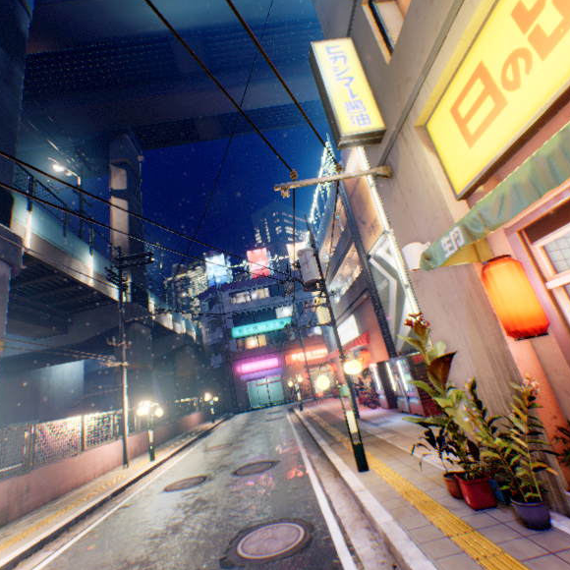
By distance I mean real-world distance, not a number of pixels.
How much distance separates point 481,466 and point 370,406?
37.3ft

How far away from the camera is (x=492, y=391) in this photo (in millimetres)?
4467

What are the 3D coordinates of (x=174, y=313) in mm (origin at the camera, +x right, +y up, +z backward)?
(-12133, -3098, -34216)

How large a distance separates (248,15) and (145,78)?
9.30 metres

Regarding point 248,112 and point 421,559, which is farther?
point 248,112

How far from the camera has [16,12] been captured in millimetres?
13896

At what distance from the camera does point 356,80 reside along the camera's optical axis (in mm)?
6232

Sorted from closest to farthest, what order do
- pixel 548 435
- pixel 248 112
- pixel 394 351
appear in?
1. pixel 548 435
2. pixel 394 351
3. pixel 248 112

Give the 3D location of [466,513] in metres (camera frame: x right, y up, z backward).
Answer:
(2.30, -2.89, -4.18)

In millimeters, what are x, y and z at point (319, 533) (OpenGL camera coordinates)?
(516, -3709, -4887)

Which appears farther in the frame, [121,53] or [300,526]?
[121,53]

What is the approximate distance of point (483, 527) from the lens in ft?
12.5

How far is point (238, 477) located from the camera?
8942 millimetres

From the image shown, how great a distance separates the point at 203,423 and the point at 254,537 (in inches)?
1010

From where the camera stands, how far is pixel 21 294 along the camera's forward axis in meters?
17.1

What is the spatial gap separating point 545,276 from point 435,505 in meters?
3.38

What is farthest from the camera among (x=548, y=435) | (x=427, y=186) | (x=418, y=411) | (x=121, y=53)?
(x=121, y=53)

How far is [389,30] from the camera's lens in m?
5.68

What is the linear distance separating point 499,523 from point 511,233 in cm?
341

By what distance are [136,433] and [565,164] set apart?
1853 cm

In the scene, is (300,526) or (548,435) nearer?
(548,435)

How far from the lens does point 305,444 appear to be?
37.5ft

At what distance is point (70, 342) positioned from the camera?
20570mm
